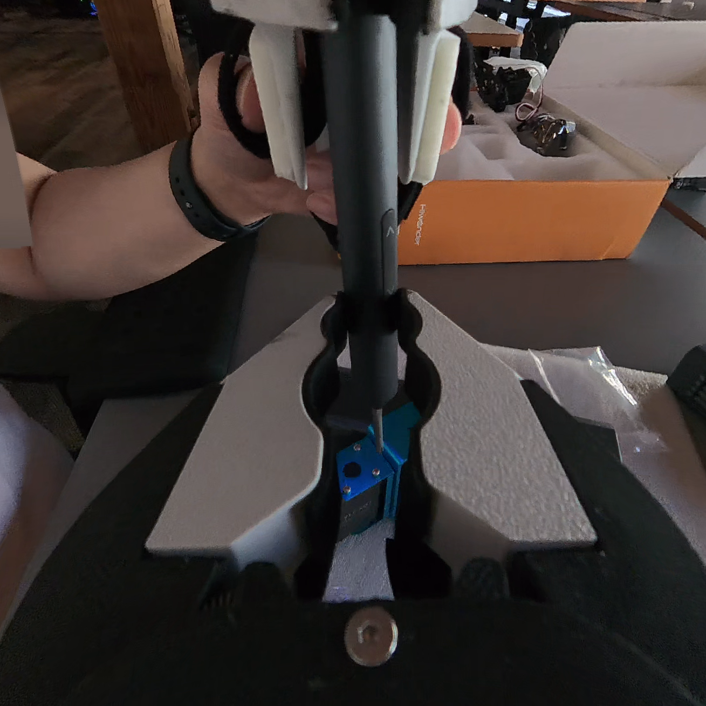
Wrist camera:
the dark grey table seen at column 589, row 292 depth (from camera): 387 mm
farther object (the small blue metal block seen at column 365, row 472 | the open orange box seen at column 533, row 219): The open orange box
the white foam sheet seen at column 690, row 498 observed depth: 239 mm
the screwdriver seen at column 362, row 163 depth estimate: 99 mm
point column 422, row 124 rearward offset from point column 129, row 560: 42 mm
estimated 3D distance, the white foam sheet seen at column 690, row 498 to the small blue metal block seen at column 365, row 472: 193 mm
the screwdriver seen at column 362, row 163 to the dark grey table seen at column 589, row 292 dist: 362 mm
